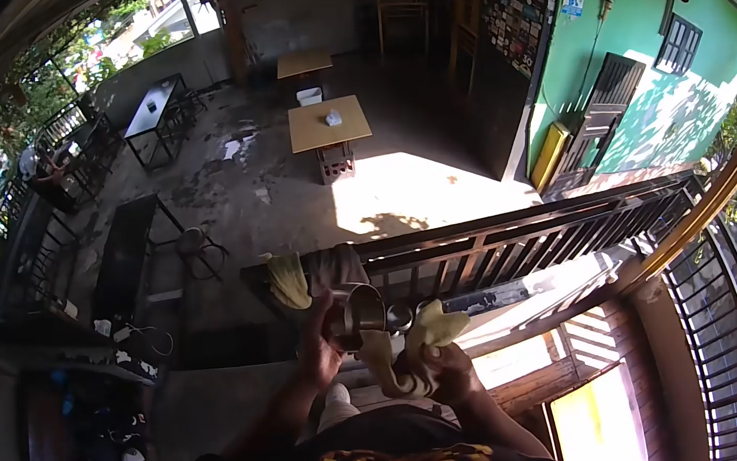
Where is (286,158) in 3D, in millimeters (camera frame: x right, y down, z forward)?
(-791, -698, 2978)

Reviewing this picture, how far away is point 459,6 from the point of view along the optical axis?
2.23 metres

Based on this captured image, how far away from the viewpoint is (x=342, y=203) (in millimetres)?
2626

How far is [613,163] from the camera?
2.62 meters

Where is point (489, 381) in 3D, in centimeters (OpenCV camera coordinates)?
(57.8, 70.3, 130.5)

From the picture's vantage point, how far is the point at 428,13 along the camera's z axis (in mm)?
2849

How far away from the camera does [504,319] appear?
1594 millimetres

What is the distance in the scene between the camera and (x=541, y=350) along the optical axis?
54.72 inches

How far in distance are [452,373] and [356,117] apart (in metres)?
2.26

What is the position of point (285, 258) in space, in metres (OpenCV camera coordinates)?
(-0.213, 0.072, 0.799)

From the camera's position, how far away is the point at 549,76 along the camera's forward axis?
174.1 cm

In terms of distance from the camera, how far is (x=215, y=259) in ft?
7.61

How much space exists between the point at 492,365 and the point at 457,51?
9.195 feet

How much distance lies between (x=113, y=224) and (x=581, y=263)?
3.08 m

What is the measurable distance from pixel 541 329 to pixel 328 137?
185.9 cm

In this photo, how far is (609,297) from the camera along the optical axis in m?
1.44
